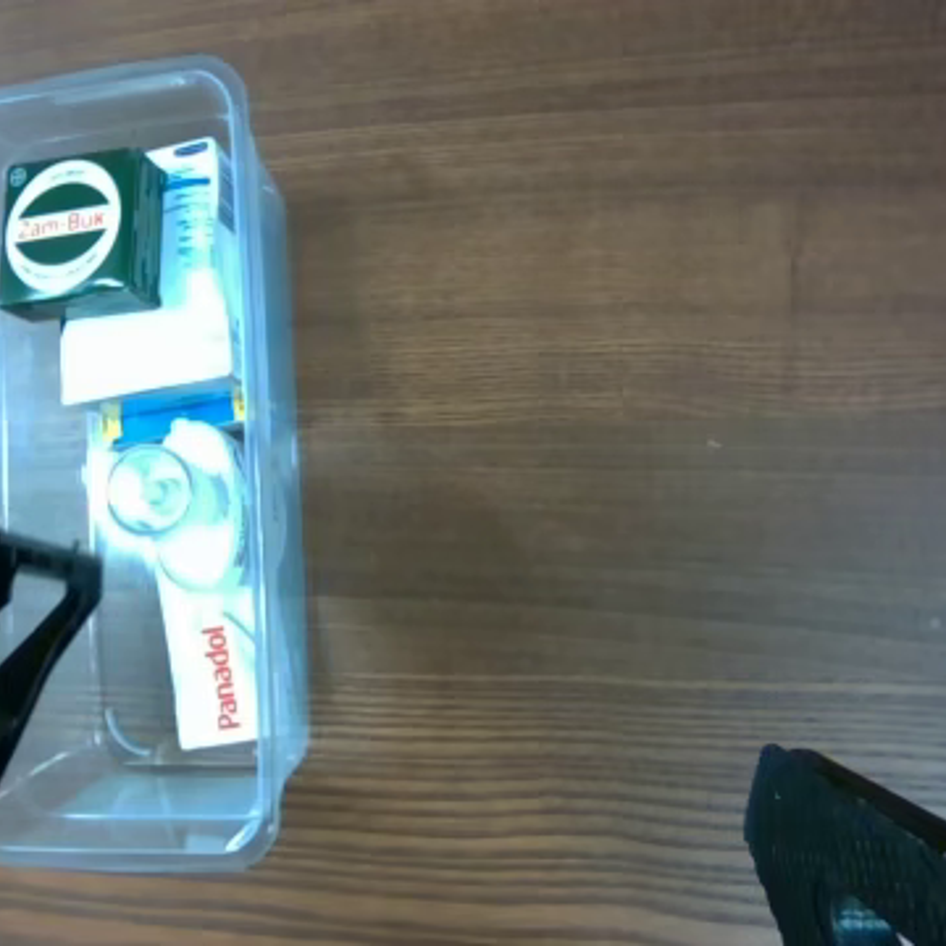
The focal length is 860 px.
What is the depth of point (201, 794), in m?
0.386
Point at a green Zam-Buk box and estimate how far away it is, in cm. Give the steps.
Location: (82, 208)
Edge pixels: (81, 156), (81, 316)
Span in the image = 316 - 156 = 160 px
Real span ≈ 6.5 cm
Distance from the camera = focal length * real span / span in the image = 860 * 6.5 / 160 = 34.9 cm
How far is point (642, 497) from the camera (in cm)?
39.4
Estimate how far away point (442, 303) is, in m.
0.417
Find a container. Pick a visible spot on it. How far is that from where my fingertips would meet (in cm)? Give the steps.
Where the fingertips would meet: at (360, 784), depth ≈ 9.5 cm
Container: at (116, 800), depth ≈ 37.9 cm
Forward = object depth - fingertip depth = 37.9 - 9.5 = 28.4 cm
Right of the fingertips ≈ -10.9 cm
Down from the fingertips ≈ 11.2 cm
Total distance = sqrt(forward^2 + right^2 + down^2) = sqrt(28.4^2 + (-10.9)^2 + 11.2^2) = 32.4 cm
